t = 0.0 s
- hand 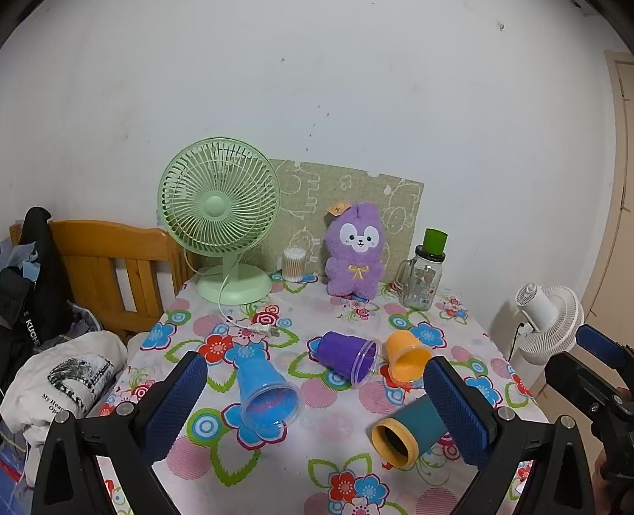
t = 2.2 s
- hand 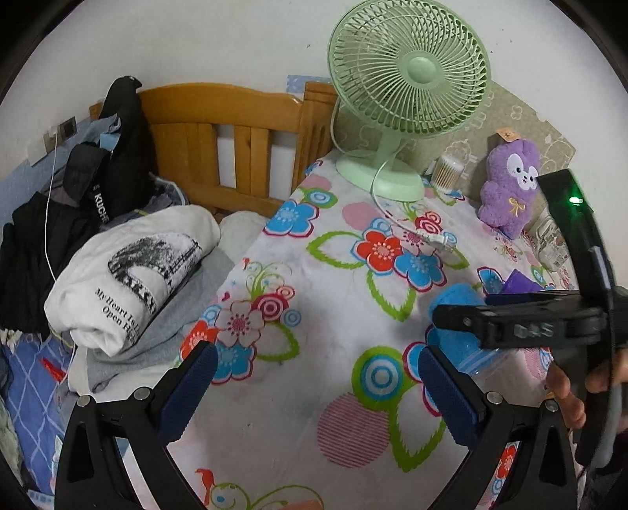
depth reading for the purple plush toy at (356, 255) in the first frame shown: 571 mm
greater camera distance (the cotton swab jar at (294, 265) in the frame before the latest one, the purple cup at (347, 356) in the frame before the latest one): the cotton swab jar
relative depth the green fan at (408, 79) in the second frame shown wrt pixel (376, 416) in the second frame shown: 35 mm
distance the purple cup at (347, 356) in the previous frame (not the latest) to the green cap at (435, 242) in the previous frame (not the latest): 336 mm
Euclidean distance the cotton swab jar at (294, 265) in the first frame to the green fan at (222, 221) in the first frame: 253 mm
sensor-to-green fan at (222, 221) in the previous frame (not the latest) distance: 410 mm
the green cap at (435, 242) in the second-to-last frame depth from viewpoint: 530 mm
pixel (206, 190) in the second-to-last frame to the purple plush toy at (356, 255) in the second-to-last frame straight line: 338 mm
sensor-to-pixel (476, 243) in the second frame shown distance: 341 mm
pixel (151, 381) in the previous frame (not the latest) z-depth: 293 mm
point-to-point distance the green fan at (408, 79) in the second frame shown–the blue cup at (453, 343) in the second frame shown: 284 mm
